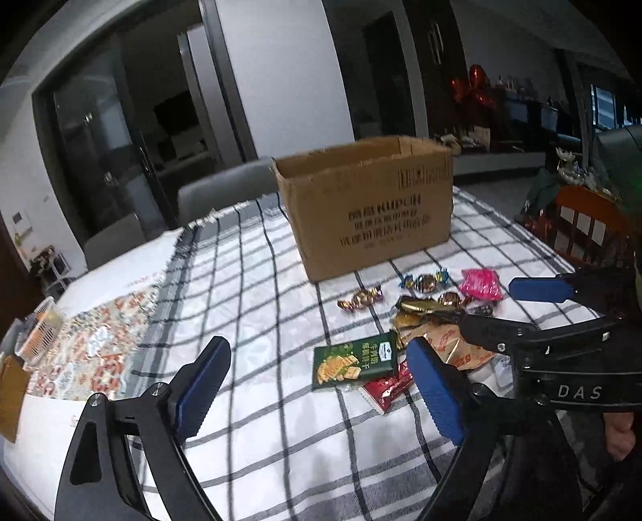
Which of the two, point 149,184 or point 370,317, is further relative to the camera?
point 149,184

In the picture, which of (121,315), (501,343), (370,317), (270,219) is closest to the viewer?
(501,343)

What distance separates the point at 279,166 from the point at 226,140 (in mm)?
1267

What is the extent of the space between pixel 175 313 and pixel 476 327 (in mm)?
416

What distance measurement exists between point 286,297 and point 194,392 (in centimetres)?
26.8

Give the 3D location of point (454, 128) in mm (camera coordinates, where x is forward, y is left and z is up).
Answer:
(2035, -1484, 1571)

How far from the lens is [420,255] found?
35.1 cm

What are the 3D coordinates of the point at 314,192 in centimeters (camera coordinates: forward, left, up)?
(26.5, 0.4, 8.9)

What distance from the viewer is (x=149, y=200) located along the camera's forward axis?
54.16 inches

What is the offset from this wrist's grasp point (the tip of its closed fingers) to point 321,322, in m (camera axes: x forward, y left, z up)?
(0.163, -0.004, -0.025)

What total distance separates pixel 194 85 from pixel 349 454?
188.6cm

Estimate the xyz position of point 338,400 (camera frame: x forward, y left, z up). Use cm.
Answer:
(21.1, -2.0, -12.1)

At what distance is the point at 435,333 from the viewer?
212mm

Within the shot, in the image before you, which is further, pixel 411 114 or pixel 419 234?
pixel 411 114

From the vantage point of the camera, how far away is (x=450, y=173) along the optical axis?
283mm

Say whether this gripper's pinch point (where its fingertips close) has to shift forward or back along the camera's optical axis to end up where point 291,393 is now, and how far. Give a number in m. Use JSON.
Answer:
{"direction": "forward", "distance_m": 0.096}

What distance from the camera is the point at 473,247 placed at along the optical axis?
1.102 feet

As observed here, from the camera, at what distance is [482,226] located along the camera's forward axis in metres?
0.375

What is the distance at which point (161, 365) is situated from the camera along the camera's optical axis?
0.917 feet

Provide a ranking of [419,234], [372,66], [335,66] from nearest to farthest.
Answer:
[419,234] → [335,66] → [372,66]

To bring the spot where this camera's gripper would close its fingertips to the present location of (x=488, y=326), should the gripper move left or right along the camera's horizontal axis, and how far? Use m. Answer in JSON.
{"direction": "right", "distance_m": 0.095}

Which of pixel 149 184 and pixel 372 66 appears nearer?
pixel 149 184

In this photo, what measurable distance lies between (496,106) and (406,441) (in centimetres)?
294.8

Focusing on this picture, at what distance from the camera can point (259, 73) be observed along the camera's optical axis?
3.320 ft

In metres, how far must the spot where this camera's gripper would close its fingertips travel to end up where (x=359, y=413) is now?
0.120

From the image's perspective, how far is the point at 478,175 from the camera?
220.5 centimetres

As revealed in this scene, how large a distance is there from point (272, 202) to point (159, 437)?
66.0 centimetres
